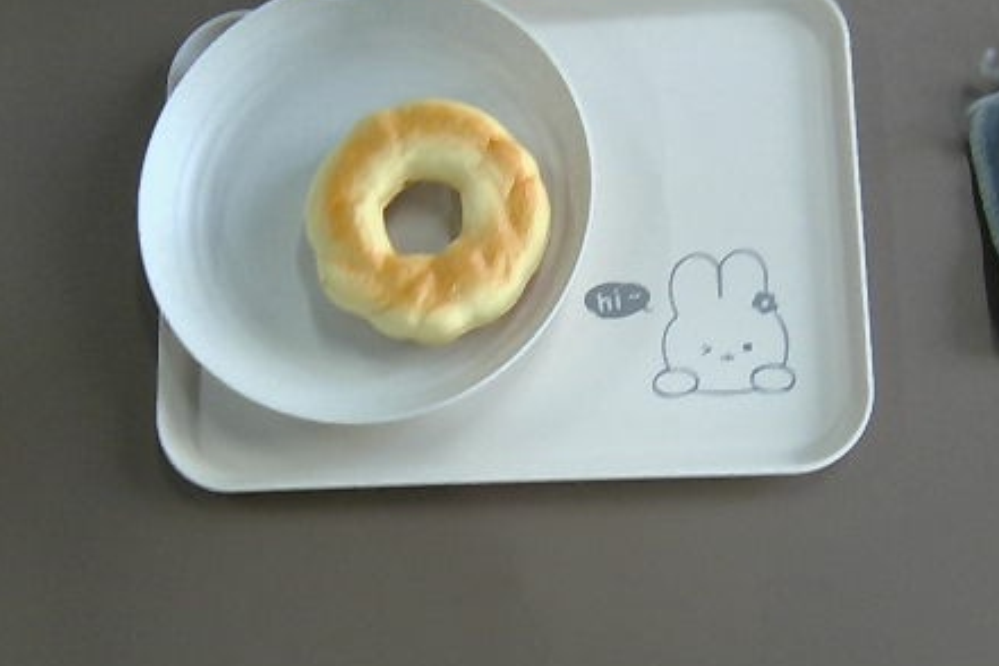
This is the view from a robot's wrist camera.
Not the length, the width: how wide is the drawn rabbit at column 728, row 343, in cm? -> Approximately 4.8 centimeters
